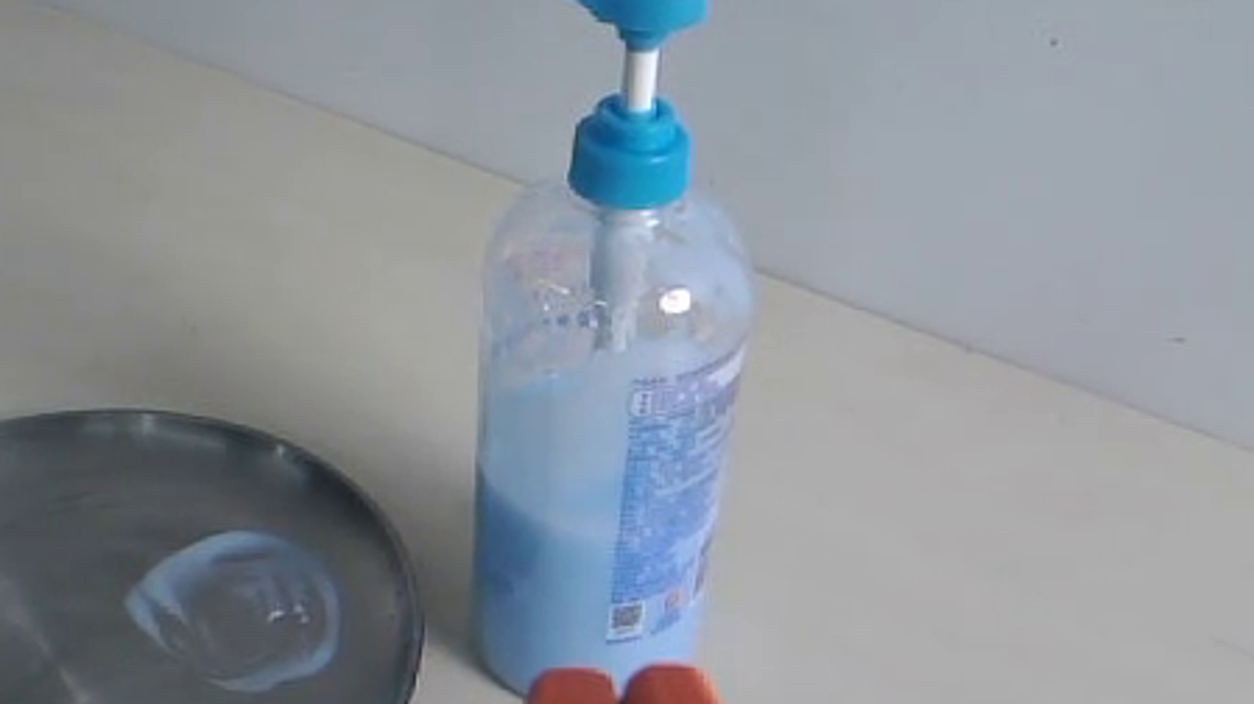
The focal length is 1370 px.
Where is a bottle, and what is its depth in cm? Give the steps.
Pixel: (615, 283)
Opposite edges: (483, 321), (745, 328)
Span in the image = √((745 - 483)² + (328 - 321)²) = 262 px
Actual span ≈ 8.3 cm
Distance = focal length × actual span / span in the image = 1370 × 8.3 / 262 = 43.4 cm
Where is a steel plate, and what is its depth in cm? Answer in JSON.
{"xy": [57, 669], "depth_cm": 49.9}
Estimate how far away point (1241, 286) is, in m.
0.614
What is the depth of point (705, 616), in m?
0.542
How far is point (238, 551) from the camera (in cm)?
54.9
